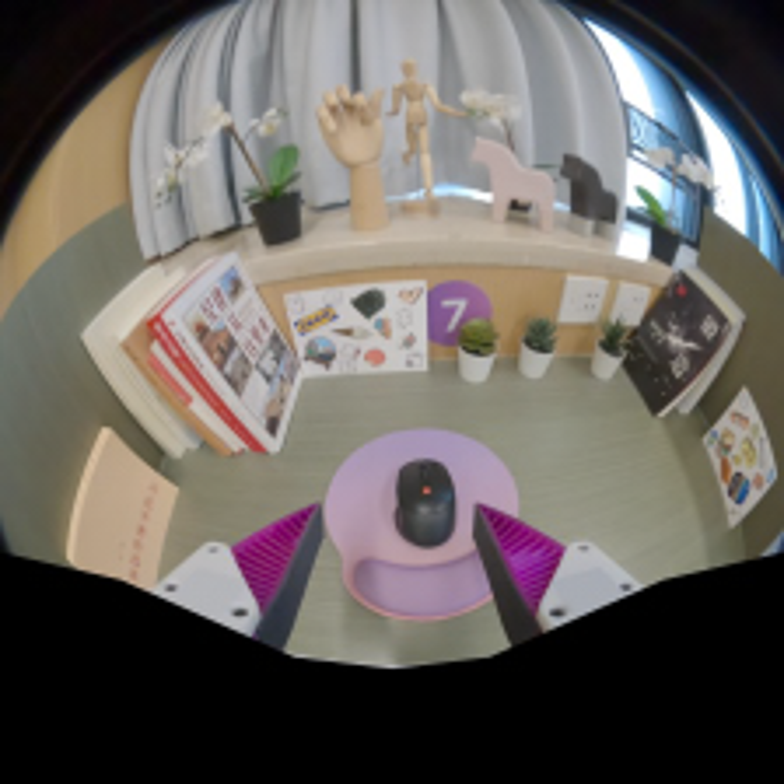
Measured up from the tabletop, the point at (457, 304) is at 10.7 cm.
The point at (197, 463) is 0.0 cm above the tabletop.
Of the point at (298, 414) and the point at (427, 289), the point at (298, 414) is lower.
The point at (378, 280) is 15.3 cm above the tabletop.
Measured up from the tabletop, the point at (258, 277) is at 18.7 cm.
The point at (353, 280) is 15.7 cm above the tabletop.
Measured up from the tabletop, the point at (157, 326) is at 23.0 cm.
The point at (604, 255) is 20.7 cm above the tabletop.
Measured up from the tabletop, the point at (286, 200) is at 28.5 cm.
